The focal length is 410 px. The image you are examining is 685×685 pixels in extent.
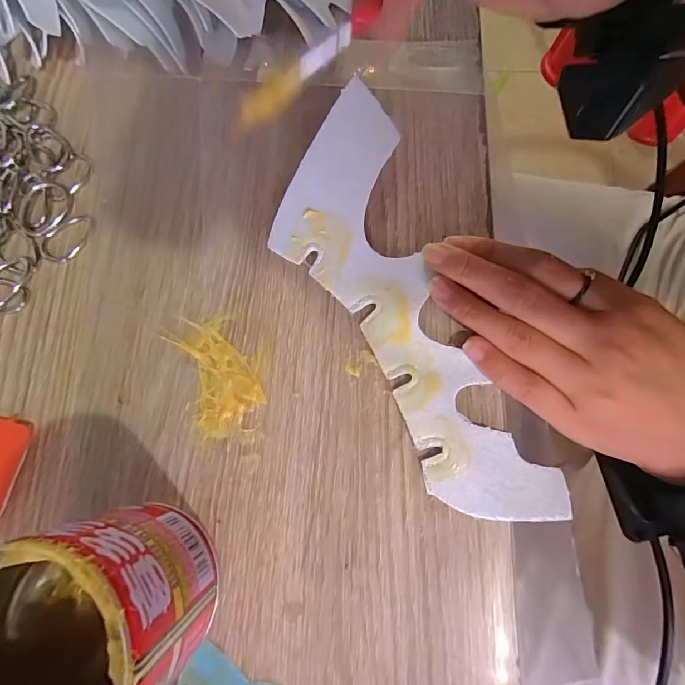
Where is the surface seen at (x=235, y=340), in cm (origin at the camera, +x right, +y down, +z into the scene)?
(-5.0, -0.2, 19.5)

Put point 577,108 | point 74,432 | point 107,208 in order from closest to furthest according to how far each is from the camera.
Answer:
point 577,108, point 74,432, point 107,208

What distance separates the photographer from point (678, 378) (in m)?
0.172

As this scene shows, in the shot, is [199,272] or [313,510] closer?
[313,510]

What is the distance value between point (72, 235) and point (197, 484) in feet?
0.456

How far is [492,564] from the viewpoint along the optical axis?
0.571ft

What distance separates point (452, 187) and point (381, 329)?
87mm

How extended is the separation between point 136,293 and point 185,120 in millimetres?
98

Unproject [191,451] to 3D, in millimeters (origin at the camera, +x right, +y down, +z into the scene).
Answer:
(-65, 46, 186)

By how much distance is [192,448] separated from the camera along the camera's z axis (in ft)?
0.610

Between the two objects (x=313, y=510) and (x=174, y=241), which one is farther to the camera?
(x=174, y=241)

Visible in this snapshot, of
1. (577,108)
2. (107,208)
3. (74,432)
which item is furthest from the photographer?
(107,208)

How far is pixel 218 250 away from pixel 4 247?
4.15 inches

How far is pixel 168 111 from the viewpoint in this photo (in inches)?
8.50

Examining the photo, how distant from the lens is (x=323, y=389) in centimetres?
18.9

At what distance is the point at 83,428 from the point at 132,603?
100 millimetres

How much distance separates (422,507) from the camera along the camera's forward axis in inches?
7.02

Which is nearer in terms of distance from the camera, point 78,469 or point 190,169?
point 78,469

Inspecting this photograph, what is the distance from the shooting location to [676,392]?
0.171 m

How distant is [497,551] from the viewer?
0.574 feet

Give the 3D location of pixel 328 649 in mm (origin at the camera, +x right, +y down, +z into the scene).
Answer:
(-5, 116, 169)

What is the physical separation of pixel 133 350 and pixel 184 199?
0.080 m

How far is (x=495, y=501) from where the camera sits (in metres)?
0.174
